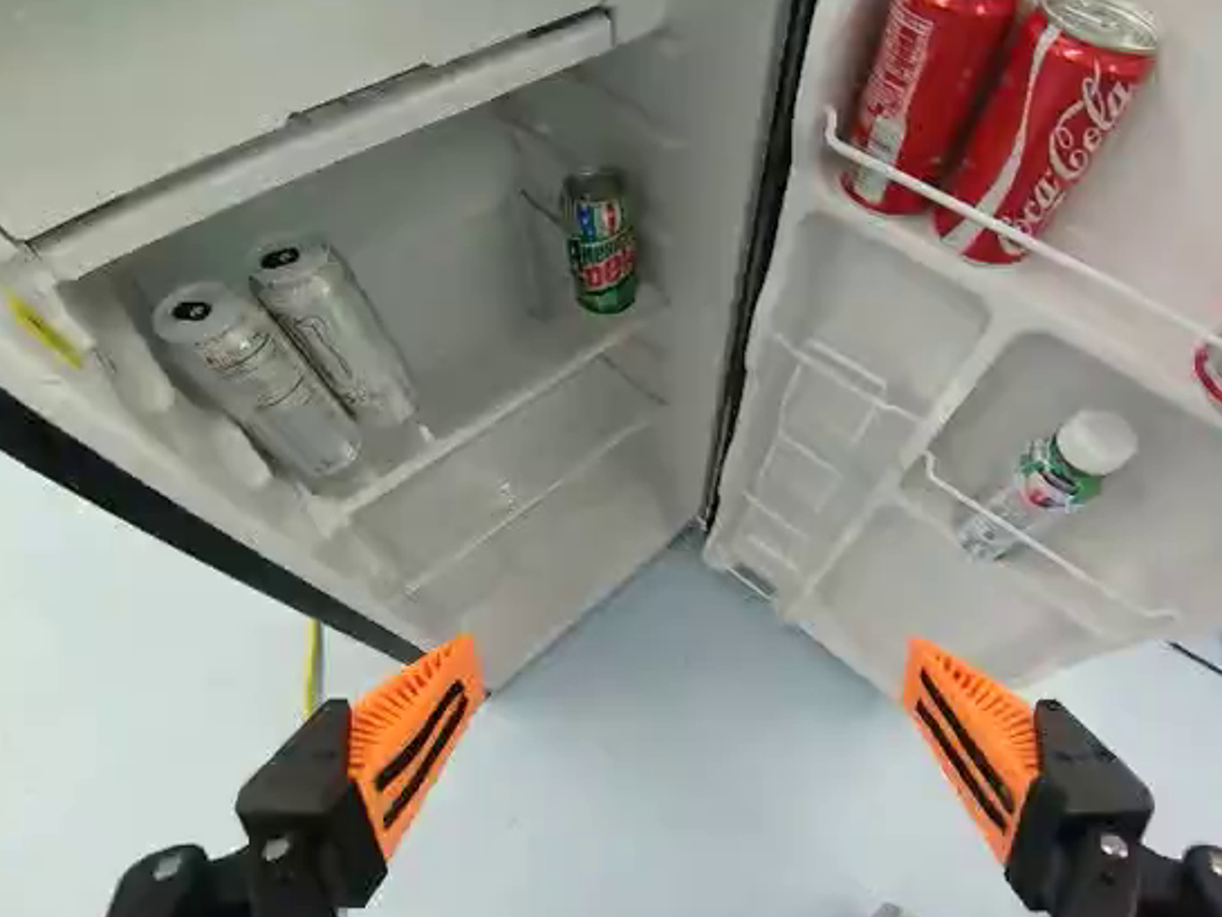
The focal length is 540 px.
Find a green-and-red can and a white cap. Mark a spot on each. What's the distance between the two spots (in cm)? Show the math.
Green-and-red can: pixel (602, 245), depth ≈ 48.4 cm
White cap: pixel (1097, 442), depth ≈ 32.6 cm
Offset across the image ≈ 38.7 cm
Depth offset = 48.4 - 32.6 = 15.8 cm
Distance = √(offset across the image² + depth offset²) = √(38.7² + 15.8²) = 41.8 cm
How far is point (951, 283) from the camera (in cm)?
31.7
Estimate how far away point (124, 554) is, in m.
0.797
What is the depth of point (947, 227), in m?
0.286
